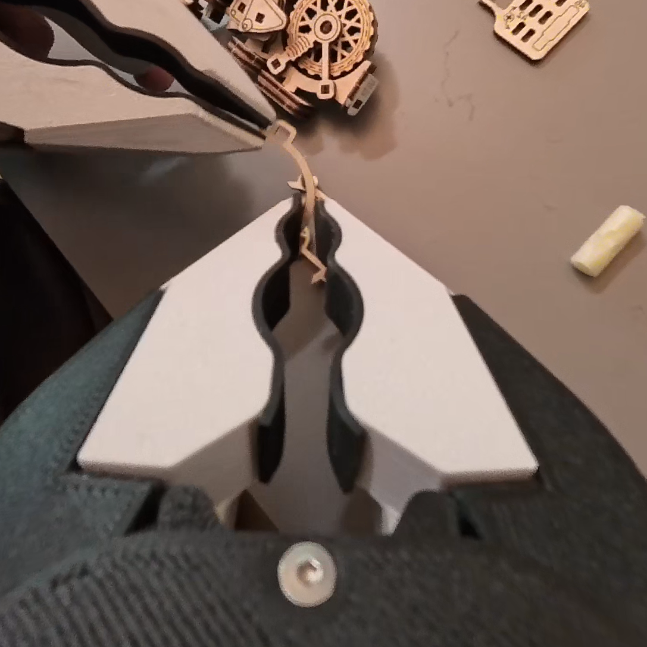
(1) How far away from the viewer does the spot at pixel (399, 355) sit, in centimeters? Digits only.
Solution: 8.3
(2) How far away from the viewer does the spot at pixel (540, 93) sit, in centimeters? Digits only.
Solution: 17.0
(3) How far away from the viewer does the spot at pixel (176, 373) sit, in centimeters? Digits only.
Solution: 7.9
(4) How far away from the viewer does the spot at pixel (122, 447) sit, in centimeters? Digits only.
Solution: 6.9
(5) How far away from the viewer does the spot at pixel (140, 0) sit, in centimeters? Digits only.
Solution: 11.4
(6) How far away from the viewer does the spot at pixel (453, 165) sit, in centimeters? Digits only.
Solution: 17.7
